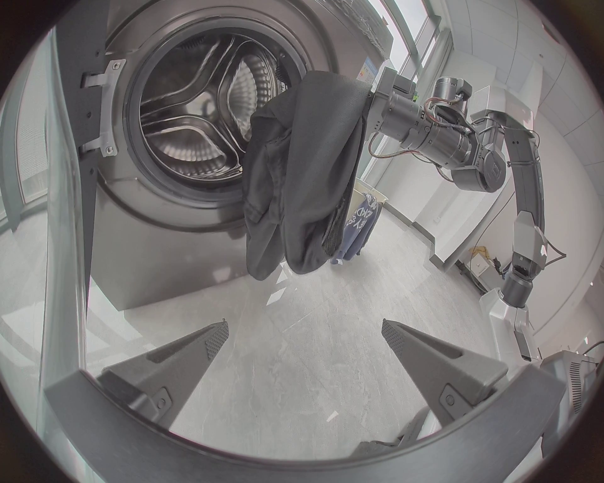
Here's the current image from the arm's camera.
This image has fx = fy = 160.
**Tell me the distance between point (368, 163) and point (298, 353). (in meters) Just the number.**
2.162

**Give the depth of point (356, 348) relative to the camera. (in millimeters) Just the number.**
488

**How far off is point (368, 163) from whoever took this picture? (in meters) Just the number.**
1.886

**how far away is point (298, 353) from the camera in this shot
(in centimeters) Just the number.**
41.6

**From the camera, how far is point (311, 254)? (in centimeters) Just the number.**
18.6

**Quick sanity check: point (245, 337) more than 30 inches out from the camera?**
no

